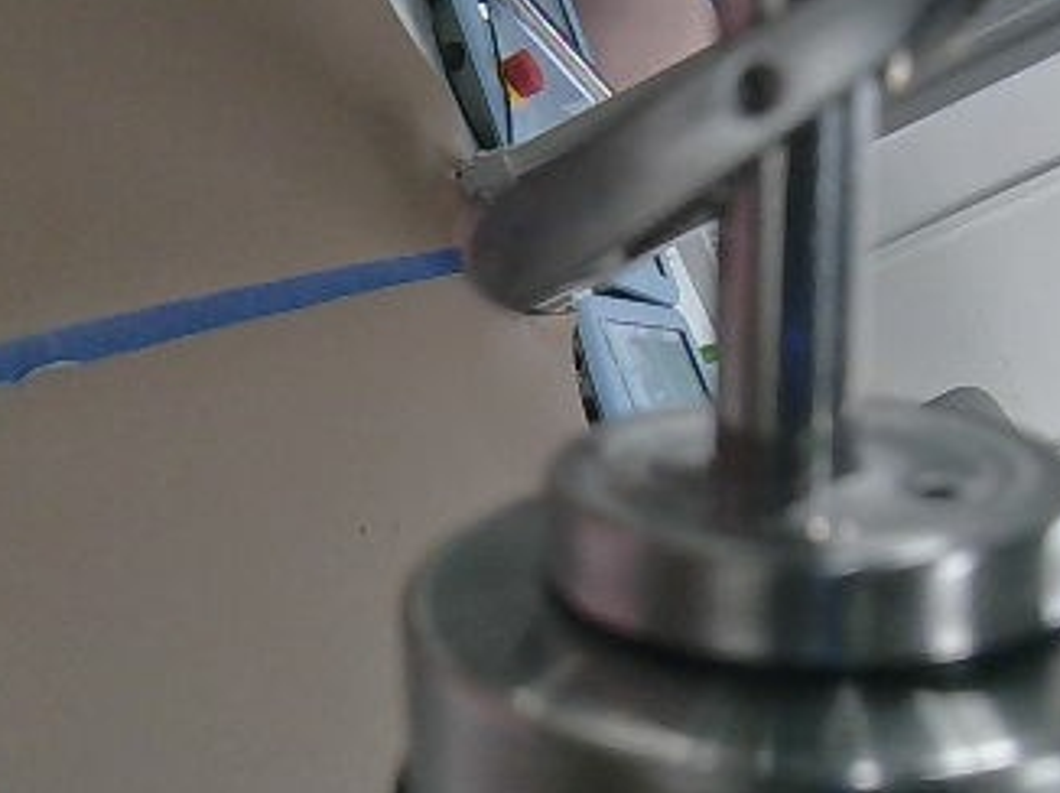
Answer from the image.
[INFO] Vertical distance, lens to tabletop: 8.7 inches
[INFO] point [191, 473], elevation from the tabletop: 0.0 inches
